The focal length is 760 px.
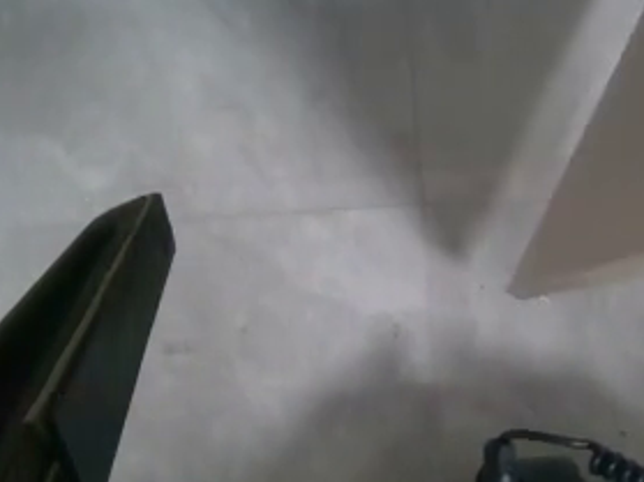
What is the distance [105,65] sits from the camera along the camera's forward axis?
778 mm

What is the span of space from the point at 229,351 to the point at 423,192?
24.9 cm

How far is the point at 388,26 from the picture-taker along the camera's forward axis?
2.534 feet

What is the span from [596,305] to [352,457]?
0.945 ft

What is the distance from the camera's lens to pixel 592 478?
520mm

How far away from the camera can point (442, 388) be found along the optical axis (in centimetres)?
72.7

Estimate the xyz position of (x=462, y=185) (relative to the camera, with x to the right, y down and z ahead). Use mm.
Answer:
(143, -56, 758)

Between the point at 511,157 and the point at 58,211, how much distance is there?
457 mm

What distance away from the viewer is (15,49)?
0.779 m

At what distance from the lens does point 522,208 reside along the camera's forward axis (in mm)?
752

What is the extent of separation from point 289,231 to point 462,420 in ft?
0.832

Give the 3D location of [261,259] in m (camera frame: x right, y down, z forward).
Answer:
(-0.059, 0.019, 0.754)

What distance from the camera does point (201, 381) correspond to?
735 mm

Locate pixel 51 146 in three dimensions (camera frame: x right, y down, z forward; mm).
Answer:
(-267, -93, 774)

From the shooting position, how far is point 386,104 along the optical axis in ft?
2.521

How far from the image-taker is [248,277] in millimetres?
751

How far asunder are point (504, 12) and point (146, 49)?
0.368 meters

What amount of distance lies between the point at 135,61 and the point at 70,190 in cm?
14.5
